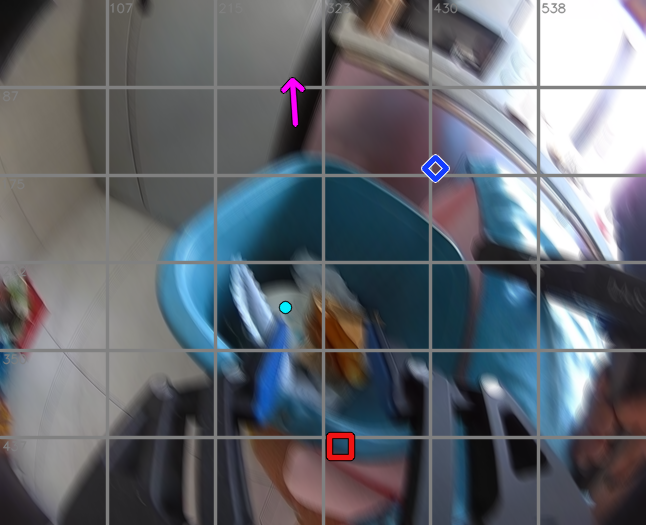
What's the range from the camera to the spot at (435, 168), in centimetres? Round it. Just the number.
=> 51
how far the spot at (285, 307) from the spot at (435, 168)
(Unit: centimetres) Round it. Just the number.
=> 47
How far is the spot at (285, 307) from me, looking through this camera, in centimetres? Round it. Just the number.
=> 25
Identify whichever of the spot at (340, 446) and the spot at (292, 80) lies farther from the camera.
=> spot at (292, 80)
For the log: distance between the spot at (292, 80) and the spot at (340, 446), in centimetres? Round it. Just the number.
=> 51
